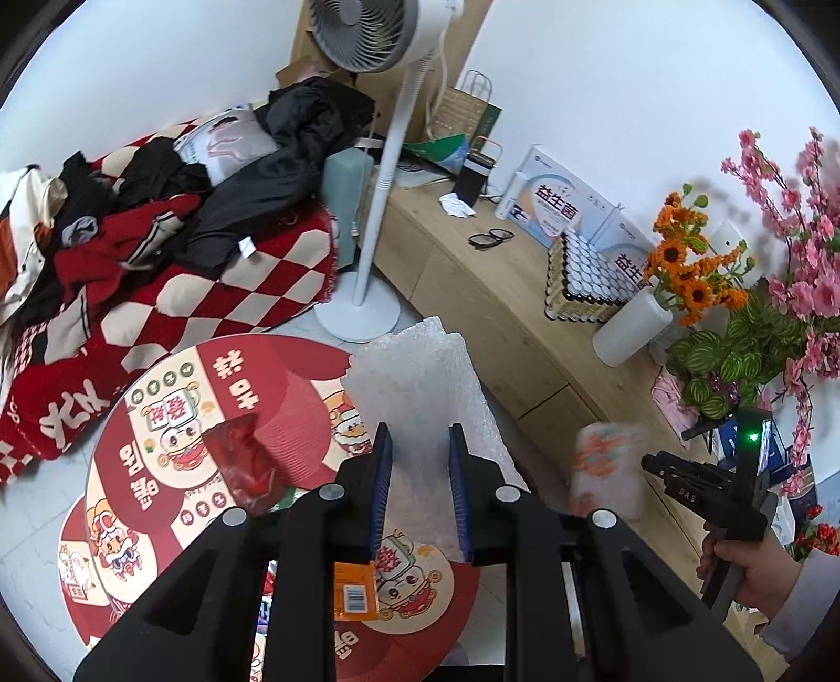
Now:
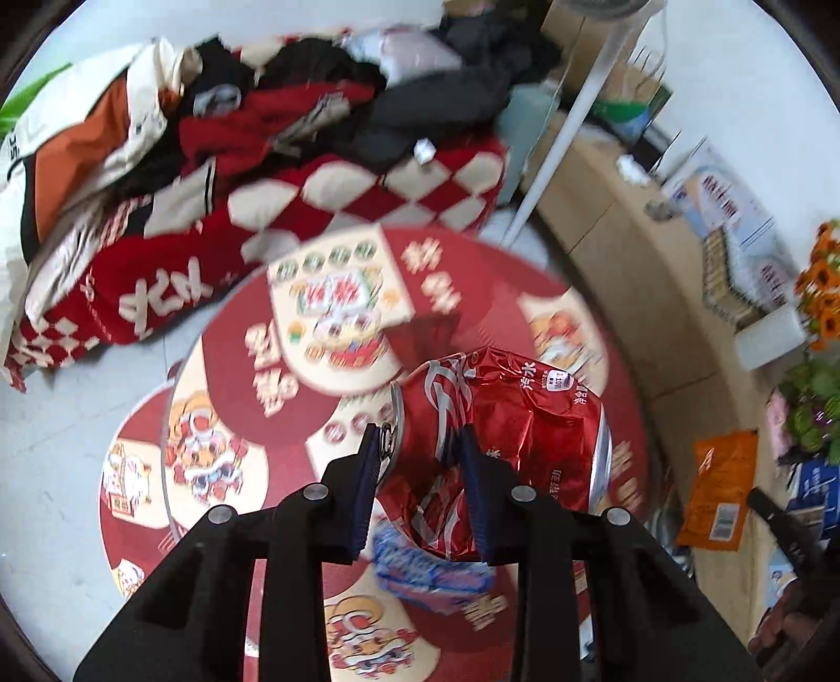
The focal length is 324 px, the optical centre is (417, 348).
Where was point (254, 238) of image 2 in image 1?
[129, 353]
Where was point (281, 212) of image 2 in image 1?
[143, 327]
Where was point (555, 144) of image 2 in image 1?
[373, 203]
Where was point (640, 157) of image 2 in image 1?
[467, 186]
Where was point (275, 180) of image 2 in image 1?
[133, 300]
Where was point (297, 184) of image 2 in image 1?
[151, 301]
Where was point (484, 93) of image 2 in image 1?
[290, 177]
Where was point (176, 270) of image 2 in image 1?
[75, 390]
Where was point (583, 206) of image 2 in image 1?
[409, 256]
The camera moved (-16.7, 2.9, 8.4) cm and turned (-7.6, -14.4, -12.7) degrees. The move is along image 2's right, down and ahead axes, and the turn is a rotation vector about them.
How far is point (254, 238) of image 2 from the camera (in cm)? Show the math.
Same point in image 1: (129, 353)
Lens distortion: too large to triangulate
Depth by eye ~ 59.6 cm
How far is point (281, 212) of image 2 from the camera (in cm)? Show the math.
Same point in image 1: (143, 327)
Lens distortion: too large to triangulate
Depth by eye ~ 57.1 cm
